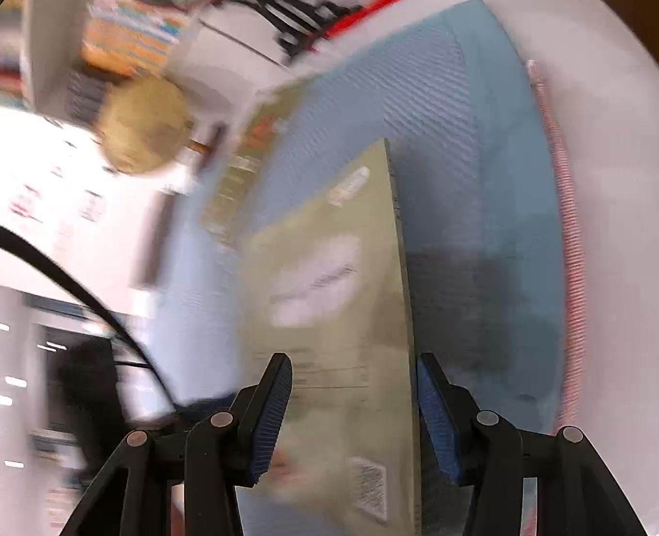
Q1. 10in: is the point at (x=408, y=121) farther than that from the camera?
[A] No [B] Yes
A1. [A] No

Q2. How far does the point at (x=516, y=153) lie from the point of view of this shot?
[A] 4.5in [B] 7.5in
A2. [A] 4.5in

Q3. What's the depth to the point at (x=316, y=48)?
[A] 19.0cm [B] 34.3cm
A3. [B] 34.3cm

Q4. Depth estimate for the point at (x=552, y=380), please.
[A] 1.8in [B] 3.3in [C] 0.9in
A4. [B] 3.3in

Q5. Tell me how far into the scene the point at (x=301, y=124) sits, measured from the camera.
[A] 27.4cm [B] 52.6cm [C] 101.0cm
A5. [A] 27.4cm

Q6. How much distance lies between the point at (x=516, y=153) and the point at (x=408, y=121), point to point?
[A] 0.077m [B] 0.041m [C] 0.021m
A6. [A] 0.077m

